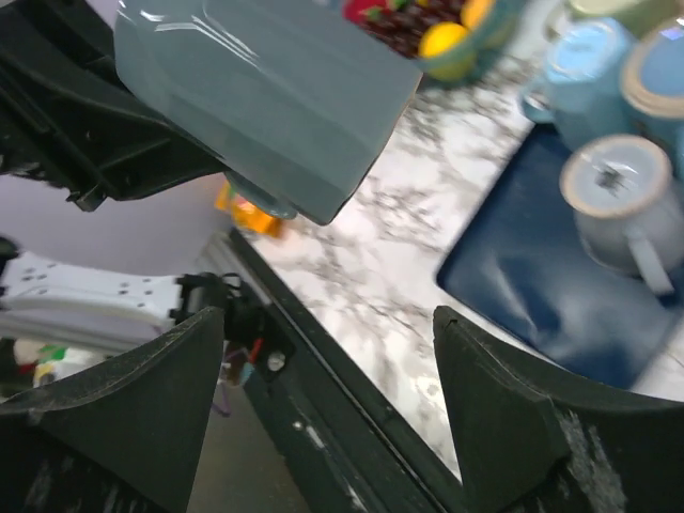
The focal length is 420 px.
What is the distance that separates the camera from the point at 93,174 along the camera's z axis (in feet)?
0.755

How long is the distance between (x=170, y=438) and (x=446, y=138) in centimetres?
52.3

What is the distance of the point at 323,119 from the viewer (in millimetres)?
155

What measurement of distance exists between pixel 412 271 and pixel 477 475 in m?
0.419

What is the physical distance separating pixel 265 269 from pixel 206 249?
0.226 meters

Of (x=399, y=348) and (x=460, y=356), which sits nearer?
(x=460, y=356)

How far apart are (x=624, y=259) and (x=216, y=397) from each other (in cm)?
59.7

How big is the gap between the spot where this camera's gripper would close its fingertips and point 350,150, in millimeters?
62

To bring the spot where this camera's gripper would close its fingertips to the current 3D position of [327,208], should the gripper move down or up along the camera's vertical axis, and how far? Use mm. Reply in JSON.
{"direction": "up", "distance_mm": 41}

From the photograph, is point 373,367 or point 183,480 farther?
point 373,367

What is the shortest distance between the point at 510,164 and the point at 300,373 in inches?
14.83

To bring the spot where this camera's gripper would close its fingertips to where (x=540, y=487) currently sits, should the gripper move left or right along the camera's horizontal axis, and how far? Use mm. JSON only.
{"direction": "right", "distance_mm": 38}

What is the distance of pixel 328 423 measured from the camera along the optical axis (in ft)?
1.696

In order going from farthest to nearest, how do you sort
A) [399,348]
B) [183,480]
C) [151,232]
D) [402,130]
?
[151,232] → [402,130] → [399,348] → [183,480]

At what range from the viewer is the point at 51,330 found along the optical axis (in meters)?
0.760

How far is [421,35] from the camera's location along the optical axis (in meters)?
0.572

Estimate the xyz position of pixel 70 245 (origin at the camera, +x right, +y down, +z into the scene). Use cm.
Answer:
(-49.0, -2.4, 74.0)

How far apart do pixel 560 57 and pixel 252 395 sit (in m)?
0.563

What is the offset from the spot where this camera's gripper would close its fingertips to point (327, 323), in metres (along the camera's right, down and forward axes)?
(-0.018, 0.069, 0.428)

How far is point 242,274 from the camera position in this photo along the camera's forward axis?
76.1 cm

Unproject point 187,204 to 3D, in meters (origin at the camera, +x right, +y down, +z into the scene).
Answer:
(-0.307, -0.106, 0.817)

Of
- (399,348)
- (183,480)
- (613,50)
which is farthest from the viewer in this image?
(399,348)

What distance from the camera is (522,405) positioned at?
0.073 m

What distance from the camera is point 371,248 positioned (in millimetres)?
571

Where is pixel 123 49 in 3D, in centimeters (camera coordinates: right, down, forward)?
(-8.4, -7.9, 15.8)

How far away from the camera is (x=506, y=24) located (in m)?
0.489

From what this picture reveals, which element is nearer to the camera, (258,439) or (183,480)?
(183,480)
